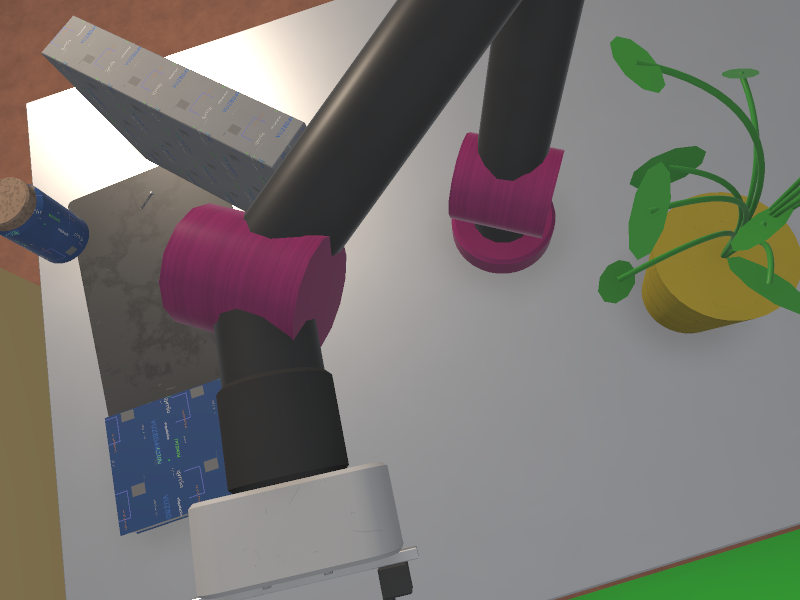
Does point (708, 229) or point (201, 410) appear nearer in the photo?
point (708, 229)

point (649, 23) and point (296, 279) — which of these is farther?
point (649, 23)

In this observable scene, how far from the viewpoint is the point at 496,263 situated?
24.02 inches

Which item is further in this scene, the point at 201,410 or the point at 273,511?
the point at 201,410

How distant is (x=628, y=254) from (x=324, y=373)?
1.350 ft

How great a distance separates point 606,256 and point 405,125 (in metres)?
0.354

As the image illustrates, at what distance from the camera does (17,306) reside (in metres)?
1.172

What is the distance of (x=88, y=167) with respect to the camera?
755 mm

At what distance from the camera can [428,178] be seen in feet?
2.256

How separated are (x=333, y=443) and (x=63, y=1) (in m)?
2.133

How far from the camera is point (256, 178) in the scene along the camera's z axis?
54.7 cm

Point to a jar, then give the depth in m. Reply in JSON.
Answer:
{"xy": [40, 222], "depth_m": 0.637}

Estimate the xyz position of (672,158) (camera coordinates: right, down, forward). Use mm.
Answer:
(187, -97, 398)

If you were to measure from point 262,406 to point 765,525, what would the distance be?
1.582 feet

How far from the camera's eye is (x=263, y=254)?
348mm

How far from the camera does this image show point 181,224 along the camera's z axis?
36.3 cm

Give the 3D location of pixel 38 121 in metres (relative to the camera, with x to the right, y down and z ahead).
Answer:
(-0.492, -0.243, 0.790)

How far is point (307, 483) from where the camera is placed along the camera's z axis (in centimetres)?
32.4
